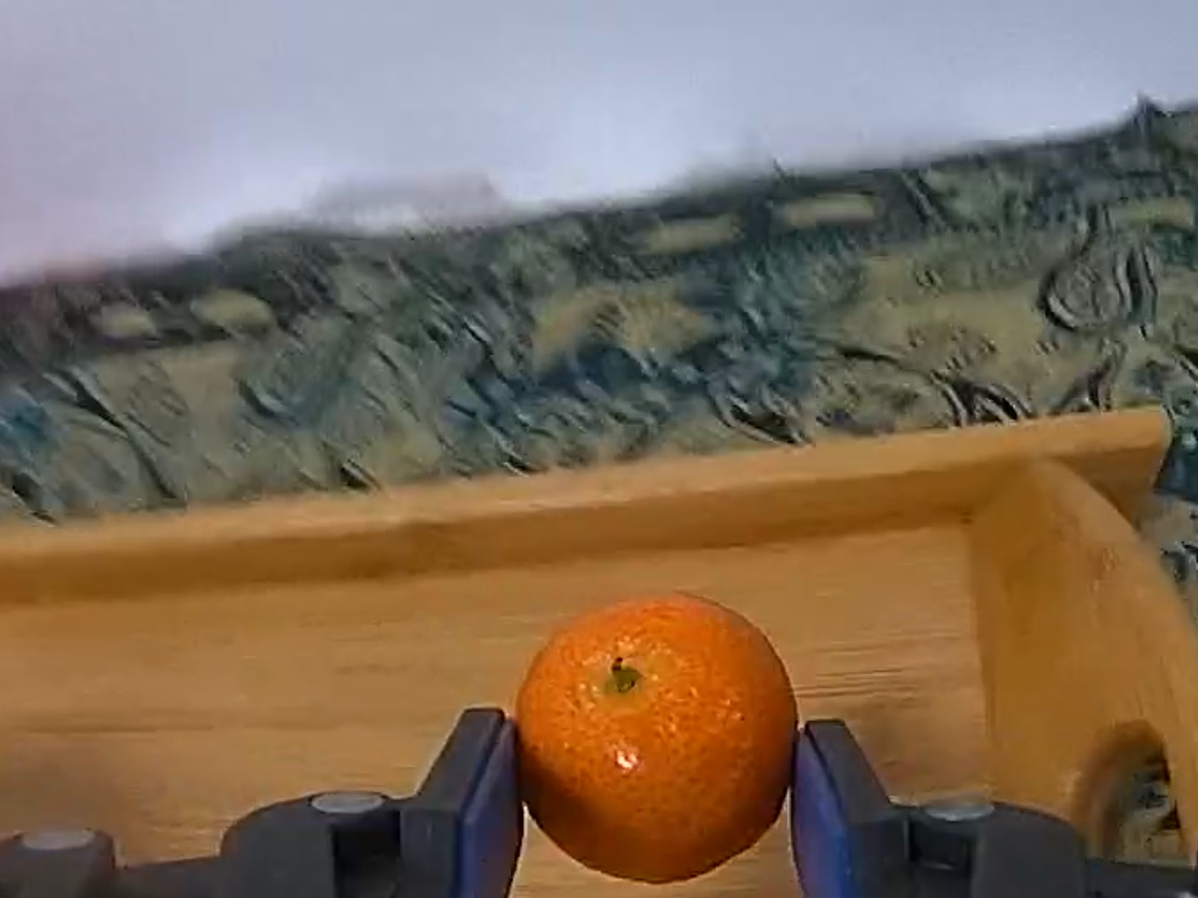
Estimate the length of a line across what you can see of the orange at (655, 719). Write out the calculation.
True size ≈ 3.1 cm
Endpoints: (646, 600), (669, 880)
Size in pixels = √((669 − 646)² + (880 − 600)²) = 281 px
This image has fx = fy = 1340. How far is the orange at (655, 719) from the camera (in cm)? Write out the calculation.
Distance = focal length × true size ÷ size in pixels = 1340 × 3.1 ÷ 281 = 14.8 cm
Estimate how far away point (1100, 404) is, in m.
0.31
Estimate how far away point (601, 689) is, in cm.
13.9
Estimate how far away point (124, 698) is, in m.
0.28
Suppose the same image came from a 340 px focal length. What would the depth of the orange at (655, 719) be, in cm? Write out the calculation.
Distance = focal length × true size ÷ size in pixels = 340 × 3.1 ÷ 281 = 3.8 cm
